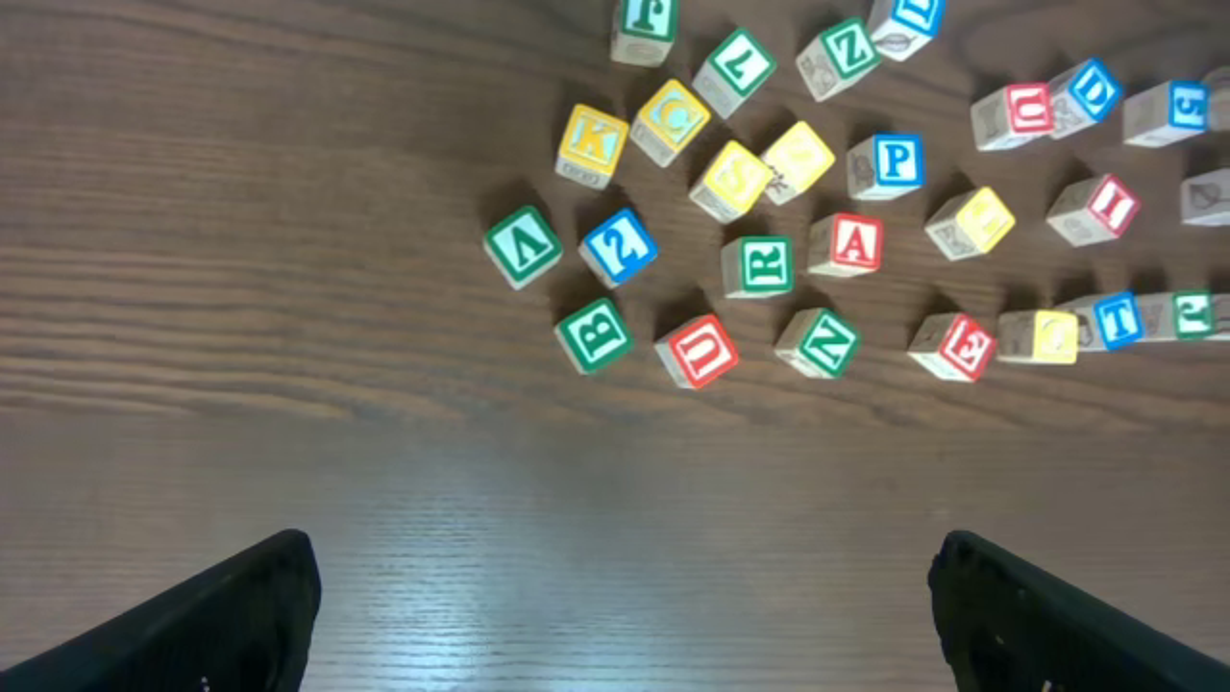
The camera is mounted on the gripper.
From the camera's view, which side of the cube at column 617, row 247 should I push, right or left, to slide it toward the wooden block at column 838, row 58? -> Left
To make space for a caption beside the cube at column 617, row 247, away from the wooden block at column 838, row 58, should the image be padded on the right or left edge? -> Left
